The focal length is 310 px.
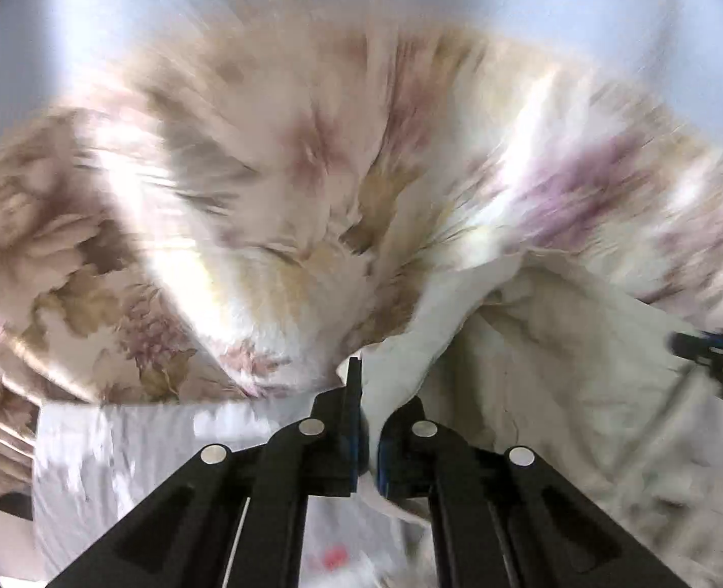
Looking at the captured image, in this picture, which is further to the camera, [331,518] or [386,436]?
[331,518]

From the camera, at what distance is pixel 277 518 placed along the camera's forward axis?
0.047m

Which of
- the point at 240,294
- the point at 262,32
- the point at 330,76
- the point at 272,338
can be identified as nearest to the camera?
the point at 262,32

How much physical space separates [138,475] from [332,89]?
0.314 meters

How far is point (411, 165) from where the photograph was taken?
205mm

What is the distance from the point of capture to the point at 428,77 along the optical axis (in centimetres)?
15.4

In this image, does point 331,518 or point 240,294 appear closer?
point 240,294

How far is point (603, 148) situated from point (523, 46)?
3.20 inches

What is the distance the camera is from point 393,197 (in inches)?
8.19

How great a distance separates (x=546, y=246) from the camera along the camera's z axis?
217mm

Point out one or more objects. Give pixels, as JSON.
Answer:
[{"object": "pale cream crumpled garment", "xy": [569, 397]}]

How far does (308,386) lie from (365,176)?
168 millimetres

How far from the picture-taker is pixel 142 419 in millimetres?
222

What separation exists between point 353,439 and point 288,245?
0.089m

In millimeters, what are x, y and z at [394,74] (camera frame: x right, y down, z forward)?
(16, -111, 130)

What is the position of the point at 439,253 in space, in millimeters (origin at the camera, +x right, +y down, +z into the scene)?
(74, -39, 291)

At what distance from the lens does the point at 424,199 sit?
24.3 centimetres

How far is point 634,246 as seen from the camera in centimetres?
28.1
